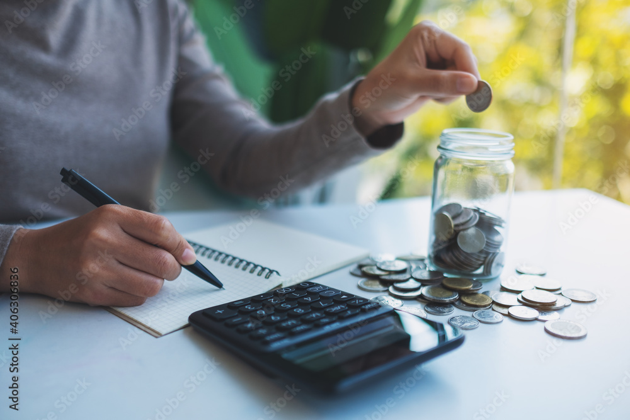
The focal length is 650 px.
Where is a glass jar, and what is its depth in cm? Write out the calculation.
Pixel: (471, 203)
Opposite edges: (463, 276), (477, 130)
Size in the image = sqrt((477 - 463)**2 + (276 - 130)**2) = 147 px
Actual size ~ 11.6 cm
Distance = focal length * actual size / size in the image = 650 * 11.6 / 147 = 51.3 cm
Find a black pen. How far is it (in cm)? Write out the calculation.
Pixel: (106, 199)
Opposite edges: (61, 170), (222, 287)
Size in the image = sqrt((222 - 61)**2 + (287 - 170)**2) = 199 px
Actual size ~ 14.6 cm
Distance = focal length * actual size / size in the image = 650 * 14.6 / 199 = 47.7 cm
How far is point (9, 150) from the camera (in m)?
0.612
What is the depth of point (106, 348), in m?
0.408
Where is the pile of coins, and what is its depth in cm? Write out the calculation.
Pixel: (467, 293)
Opposite edges: (350, 271), (594, 301)
Size in the image = sqrt((594 - 350)**2 + (301 - 271)**2) = 246 px
Actual size ~ 18.2 cm
Distance = focal length * actual size / size in the image = 650 * 18.2 / 246 = 48.1 cm
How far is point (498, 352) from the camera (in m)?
0.409
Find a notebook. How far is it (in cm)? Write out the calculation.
Pixel: (239, 270)
Opposite edges: (114, 313), (365, 249)
Size in the image = sqrt((365 - 114)**2 + (313 - 249)**2) = 259 px
Actual size ~ 21.1 cm
Distance = focal length * actual size / size in the image = 650 * 21.1 / 259 = 53.0 cm
